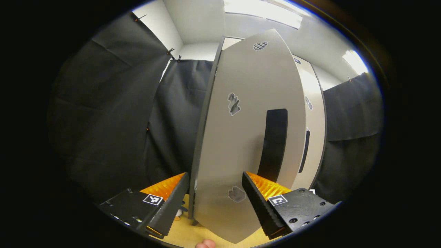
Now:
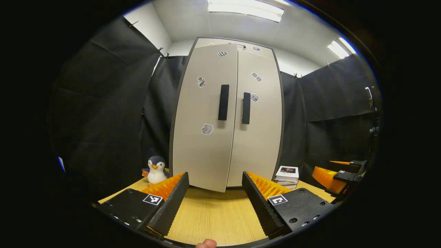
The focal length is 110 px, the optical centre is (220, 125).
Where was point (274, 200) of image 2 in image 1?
on the gripper
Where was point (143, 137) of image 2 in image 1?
[148, 157]
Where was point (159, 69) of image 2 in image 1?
[169, 74]
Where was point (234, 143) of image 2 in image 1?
hidden
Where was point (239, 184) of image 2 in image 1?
hidden
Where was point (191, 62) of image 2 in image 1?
[221, 70]
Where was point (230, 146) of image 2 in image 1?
hidden
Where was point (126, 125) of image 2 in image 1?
[128, 143]
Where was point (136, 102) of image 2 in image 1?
[139, 114]
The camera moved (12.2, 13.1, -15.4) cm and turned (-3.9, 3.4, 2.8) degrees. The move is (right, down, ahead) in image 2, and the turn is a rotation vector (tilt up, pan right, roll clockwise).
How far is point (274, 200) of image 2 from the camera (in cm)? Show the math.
In image 1: it moves with the camera, so can't triangulate
Estimated depth ≈ 6.1 cm
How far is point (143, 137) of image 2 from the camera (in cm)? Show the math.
In image 1: (148, 157)
Lens distortion: too large to triangulate
Estimated depth ≈ 83.2 cm
